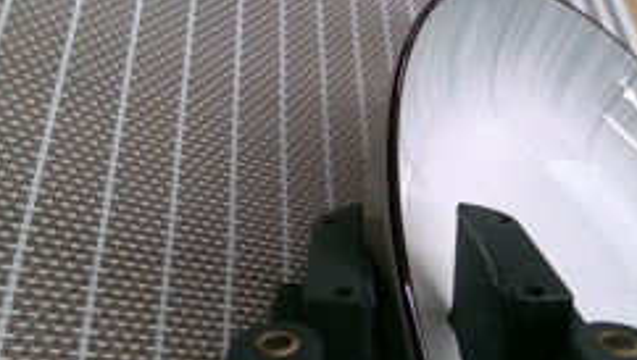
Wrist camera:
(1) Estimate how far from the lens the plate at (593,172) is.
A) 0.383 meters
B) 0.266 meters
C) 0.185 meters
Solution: C)
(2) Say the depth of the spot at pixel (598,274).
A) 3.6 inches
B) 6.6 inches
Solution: B)
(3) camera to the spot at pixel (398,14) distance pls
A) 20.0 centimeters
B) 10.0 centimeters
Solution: A)
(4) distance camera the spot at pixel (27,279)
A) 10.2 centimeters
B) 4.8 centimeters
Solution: A)
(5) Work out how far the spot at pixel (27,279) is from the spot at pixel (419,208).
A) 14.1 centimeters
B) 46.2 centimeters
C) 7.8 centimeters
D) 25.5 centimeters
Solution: C)
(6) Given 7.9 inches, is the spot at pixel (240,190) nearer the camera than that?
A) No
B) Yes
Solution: B)
